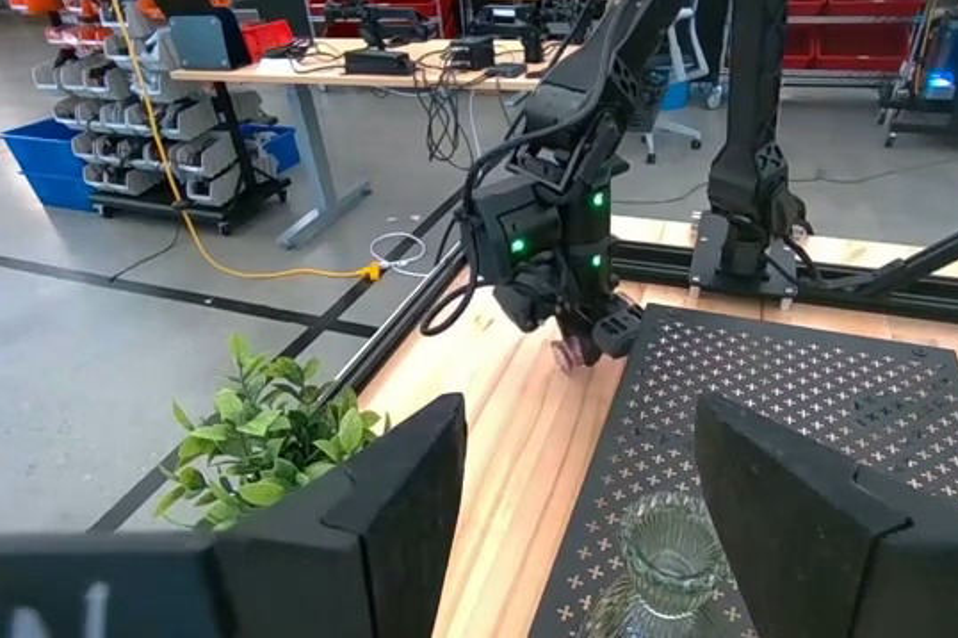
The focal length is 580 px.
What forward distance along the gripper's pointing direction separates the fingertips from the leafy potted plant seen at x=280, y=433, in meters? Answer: 0.234 meters
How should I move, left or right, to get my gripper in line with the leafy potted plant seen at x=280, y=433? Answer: left
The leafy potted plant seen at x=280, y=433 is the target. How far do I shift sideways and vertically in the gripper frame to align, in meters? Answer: left by 0.177 meters / down by 0.143 meters
